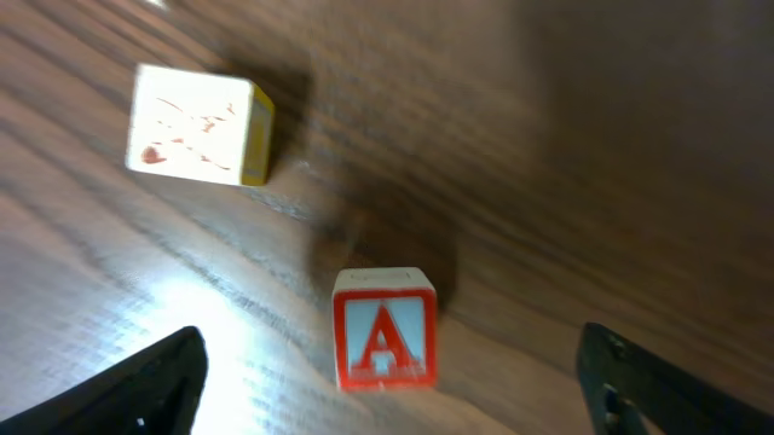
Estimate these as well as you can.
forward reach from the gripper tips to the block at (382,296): 0.020 m
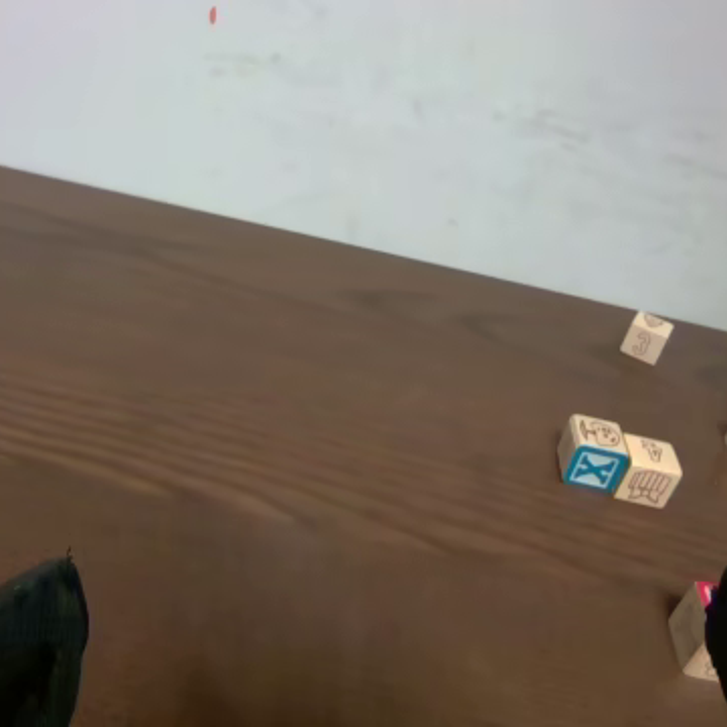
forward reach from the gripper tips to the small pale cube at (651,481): 0.236 m
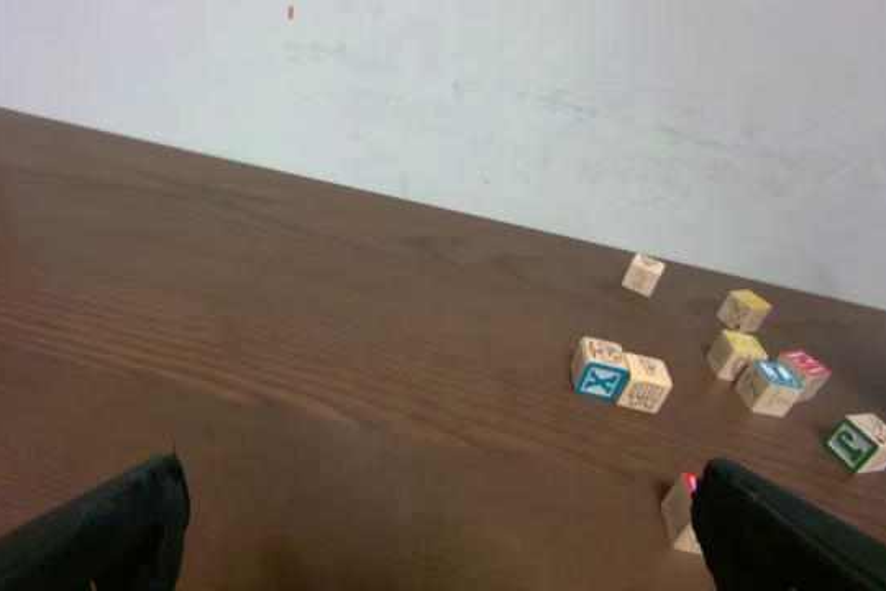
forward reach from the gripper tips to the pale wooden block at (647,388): 0.236 m
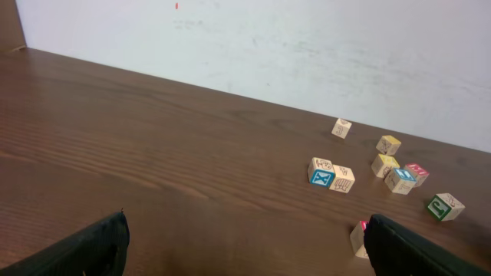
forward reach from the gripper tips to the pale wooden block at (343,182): 0.235 m
